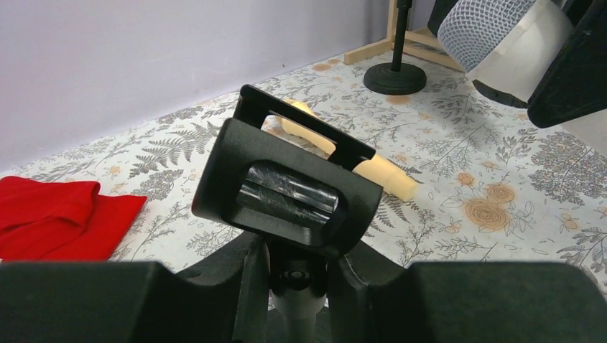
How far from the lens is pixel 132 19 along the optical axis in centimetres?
47.0

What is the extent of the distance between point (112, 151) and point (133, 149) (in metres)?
0.035

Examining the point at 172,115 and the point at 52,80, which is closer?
the point at 52,80

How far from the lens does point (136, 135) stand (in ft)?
1.644

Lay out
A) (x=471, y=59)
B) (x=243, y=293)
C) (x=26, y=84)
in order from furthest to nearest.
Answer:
(x=26, y=84) > (x=471, y=59) > (x=243, y=293)

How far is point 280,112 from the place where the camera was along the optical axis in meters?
0.086

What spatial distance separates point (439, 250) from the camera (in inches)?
11.63

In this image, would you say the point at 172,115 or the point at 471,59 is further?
the point at 172,115

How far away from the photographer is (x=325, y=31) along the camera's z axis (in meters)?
0.695

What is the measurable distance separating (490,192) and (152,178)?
419mm

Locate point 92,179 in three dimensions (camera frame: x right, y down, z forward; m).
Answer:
(-0.288, 0.011, 0.419)

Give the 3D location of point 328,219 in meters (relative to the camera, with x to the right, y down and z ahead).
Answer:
(0.007, 0.014, 0.090)

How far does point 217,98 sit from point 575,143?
55.9cm

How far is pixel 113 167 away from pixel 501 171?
515 millimetres

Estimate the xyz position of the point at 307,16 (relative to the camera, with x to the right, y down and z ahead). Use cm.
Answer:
(0.9, -32.6, 64.9)

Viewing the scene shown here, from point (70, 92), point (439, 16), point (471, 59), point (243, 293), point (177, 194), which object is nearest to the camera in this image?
point (243, 293)

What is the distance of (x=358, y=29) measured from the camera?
0.751m

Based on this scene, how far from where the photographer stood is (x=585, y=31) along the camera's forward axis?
133mm

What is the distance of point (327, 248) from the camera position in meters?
0.090

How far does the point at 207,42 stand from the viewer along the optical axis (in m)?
0.554

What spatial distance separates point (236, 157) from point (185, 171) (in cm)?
36.9

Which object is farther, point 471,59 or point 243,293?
point 471,59

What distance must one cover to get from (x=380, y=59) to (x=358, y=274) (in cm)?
67.2
